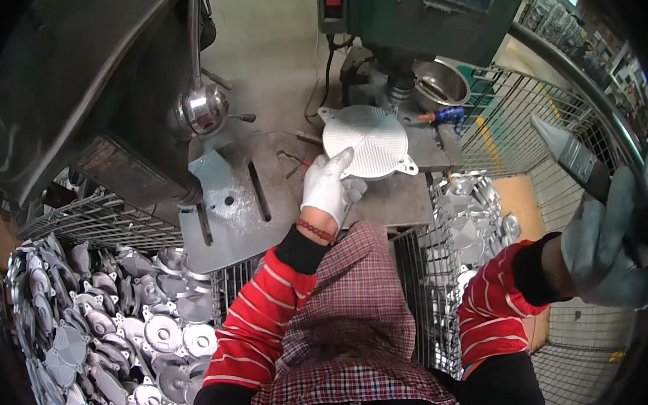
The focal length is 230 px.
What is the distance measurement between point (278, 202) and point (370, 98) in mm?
274

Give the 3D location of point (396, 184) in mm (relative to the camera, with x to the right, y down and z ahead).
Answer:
(238, -60, 724)

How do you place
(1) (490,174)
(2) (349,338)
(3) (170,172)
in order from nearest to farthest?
(3) (170,172), (2) (349,338), (1) (490,174)

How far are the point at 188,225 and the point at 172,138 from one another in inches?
10.02

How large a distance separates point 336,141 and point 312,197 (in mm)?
111

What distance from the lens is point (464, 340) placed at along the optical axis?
23.6cm

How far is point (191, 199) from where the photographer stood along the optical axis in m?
0.33

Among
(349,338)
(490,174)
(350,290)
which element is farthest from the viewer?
(490,174)

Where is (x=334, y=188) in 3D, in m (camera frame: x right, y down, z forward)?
(0.014, -0.019, 0.311)

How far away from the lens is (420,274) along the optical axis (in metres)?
0.84

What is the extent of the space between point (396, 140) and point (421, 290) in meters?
0.71

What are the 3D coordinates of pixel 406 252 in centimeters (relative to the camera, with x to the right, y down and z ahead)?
(36.8, 22.4, 96.3)

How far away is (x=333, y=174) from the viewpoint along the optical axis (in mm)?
314

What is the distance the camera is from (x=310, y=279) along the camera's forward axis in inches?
12.42

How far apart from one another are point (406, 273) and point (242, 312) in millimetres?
843

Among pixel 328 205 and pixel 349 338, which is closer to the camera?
pixel 328 205

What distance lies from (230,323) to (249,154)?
34.3 centimetres

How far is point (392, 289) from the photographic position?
0.52 meters

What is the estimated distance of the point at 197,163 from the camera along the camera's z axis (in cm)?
47.8

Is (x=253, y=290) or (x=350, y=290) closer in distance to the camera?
(x=253, y=290)

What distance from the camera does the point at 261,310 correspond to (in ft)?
0.95

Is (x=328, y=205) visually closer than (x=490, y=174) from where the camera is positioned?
Yes

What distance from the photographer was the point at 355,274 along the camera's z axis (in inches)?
20.61
